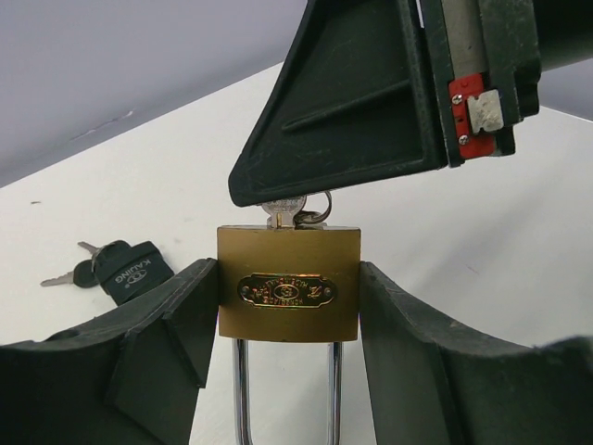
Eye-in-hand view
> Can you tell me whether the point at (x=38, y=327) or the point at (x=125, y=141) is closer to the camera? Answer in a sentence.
Weighing the point at (x=38, y=327) against the point at (x=125, y=141) for camera distance, the nearer is the point at (x=38, y=327).
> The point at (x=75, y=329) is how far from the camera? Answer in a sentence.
Seen from the camera, the point at (x=75, y=329) lies at a depth of 77 millimetres.
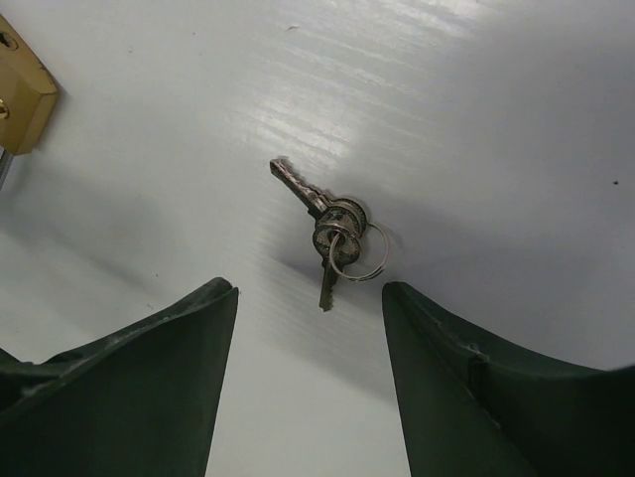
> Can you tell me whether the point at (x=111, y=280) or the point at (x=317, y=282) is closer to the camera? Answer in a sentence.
Weighing the point at (x=111, y=280) against the point at (x=317, y=282) for camera distance, the nearer is the point at (x=317, y=282).
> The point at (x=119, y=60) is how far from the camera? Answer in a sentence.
Seen from the camera, the point at (x=119, y=60) lies at a depth of 160 millimetres.
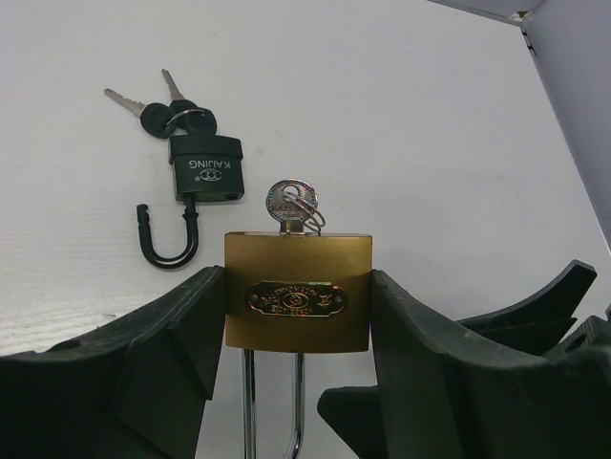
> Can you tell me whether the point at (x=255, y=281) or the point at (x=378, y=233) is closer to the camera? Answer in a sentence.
Weighing the point at (x=255, y=281) against the point at (x=378, y=233) for camera distance, the nearer is the point at (x=255, y=281).
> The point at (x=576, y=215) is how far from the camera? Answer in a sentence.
Seen from the camera, the point at (x=576, y=215) lies at a depth of 494 millimetres.
